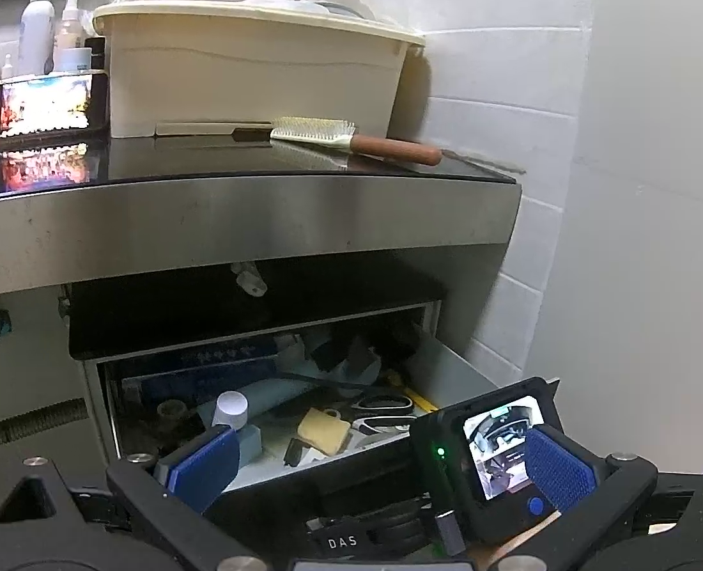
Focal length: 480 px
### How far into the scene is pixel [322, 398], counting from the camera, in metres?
0.560

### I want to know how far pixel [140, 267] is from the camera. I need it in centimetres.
33.8

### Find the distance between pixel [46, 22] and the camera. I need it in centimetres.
54.1

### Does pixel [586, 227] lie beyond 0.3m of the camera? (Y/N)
Y

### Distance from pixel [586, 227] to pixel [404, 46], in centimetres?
34.3

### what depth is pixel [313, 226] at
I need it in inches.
15.8

